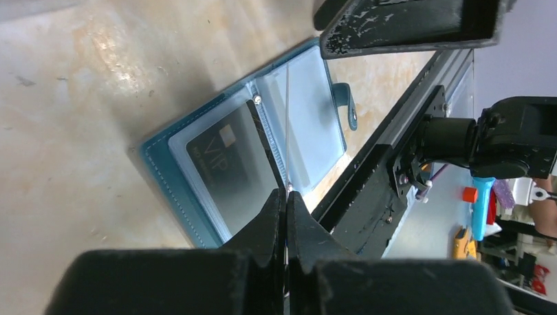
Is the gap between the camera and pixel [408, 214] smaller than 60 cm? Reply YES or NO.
YES
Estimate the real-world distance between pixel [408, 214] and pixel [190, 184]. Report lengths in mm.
366 mm
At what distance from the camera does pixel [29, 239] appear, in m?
0.119 m
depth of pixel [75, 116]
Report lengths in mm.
125 mm
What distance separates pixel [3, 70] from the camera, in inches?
4.2 in
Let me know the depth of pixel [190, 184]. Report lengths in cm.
16.1 cm
